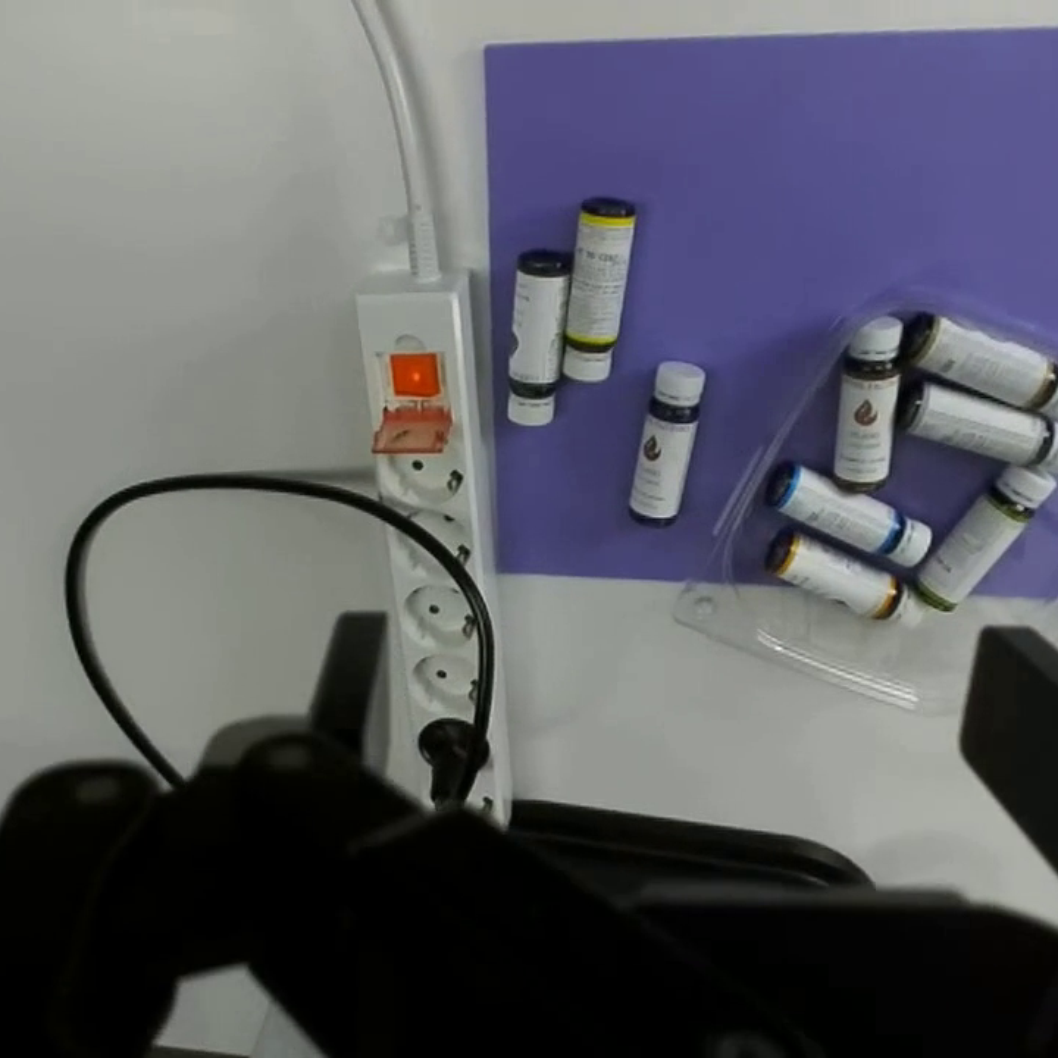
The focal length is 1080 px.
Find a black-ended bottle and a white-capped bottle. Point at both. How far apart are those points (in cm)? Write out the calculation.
Black-ended bottle: pixel (538, 331), depth ≈ 48.5 cm
White-capped bottle: pixel (664, 445), depth ≈ 50.2 cm
Gap across the image ≈ 7.8 cm
Depth gap = 50.2 - 48.5 = 1.7 cm
Straight-line distance = sqrt(gap across the image^2 + depth gap^2) = sqrt(7.8^2 + 1.7^2) = 8.0 cm
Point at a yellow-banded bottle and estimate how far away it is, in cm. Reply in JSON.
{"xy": [598, 288], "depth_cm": 47.2}
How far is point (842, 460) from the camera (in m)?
0.49
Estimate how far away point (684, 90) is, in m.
0.45
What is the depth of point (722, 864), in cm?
63.0
